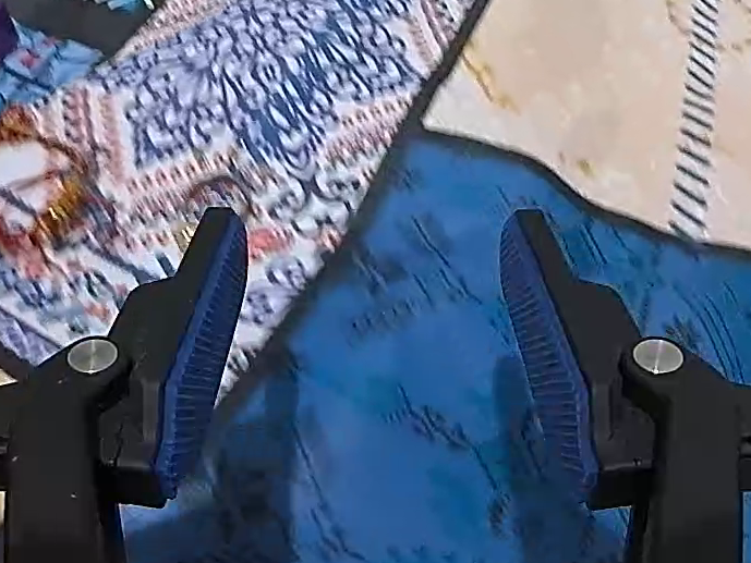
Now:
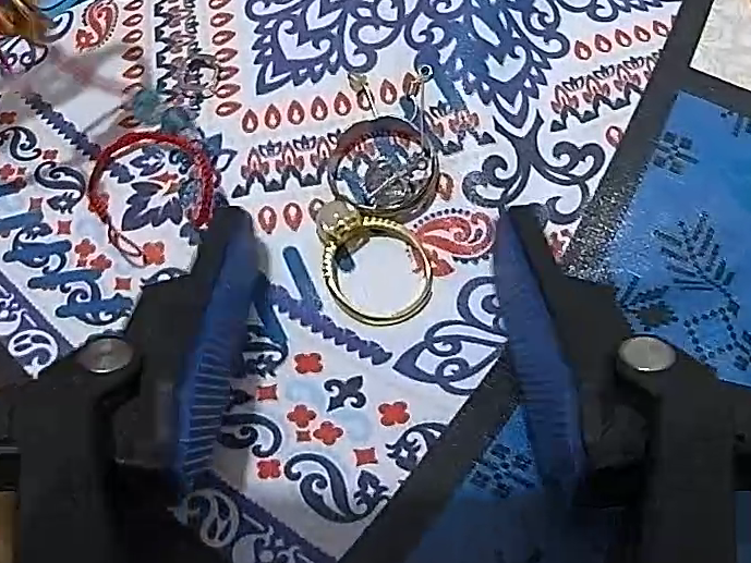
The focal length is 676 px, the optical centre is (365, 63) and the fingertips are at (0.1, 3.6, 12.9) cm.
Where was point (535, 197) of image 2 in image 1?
[315, 212]
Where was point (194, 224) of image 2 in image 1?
[104, 250]
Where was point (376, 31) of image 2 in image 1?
[210, 122]
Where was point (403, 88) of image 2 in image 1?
[228, 156]
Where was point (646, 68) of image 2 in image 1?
[391, 131]
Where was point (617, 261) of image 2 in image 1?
[370, 244]
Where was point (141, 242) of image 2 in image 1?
[67, 264]
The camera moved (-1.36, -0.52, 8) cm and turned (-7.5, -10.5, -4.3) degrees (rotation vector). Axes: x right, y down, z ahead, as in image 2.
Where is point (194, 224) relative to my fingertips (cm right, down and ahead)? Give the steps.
Match in image 1: (104, 250)
Lens distortion: too large to triangulate
Estimated depth ≈ 12.5 cm
Right of the camera ≈ -3.3 cm
Down from the camera ≈ 3.1 cm
From the fingertips = (right, down, depth) - fingertips = (-3.3, 3.1, 12.5) - (0.1, 3.6, 12.9) = (-3.4, -0.5, -0.4) cm
Between the fingers? maybe
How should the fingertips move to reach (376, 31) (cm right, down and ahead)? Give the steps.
Match in image 1: (210, 122)
Lens distortion: too large to triangulate
Estimated depth ≈ 15.3 cm
Right of the camera = (x - centre x) × depth / focal length = (376 - 365) × 15.3 / 676 = 0.2 cm
Down from the camera = (y - centre y) × depth / focal length = (31 - 63) × 15.3 / 676 = -0.7 cm
From the fingertips = (right, down, depth) - fingertips = (0.2, -0.7, 15.3) - (0.1, 3.6, 12.9) = (0.1, -4.3, 2.4) cm
Between the fingers? no
